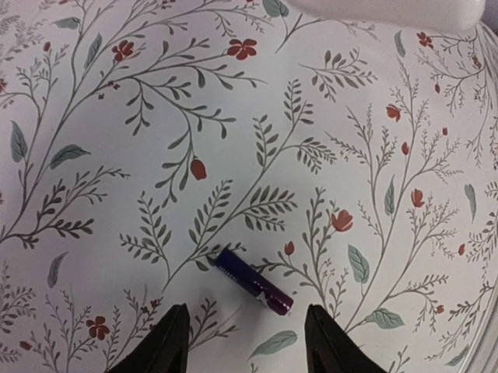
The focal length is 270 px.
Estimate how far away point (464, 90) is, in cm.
16.6
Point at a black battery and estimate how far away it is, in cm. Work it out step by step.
Pixel: (253, 281)
Edges: (246, 290), (259, 273)
Apparent size = √((259 - 246)² + (290 - 273)²) = 21 px
Actual size ≈ 1.0 cm
Distance = focal length · actual size / apparent size = 270 · 1.0 / 21 = 12.9 cm
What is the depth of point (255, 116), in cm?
14.0
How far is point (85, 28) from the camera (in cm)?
14.2
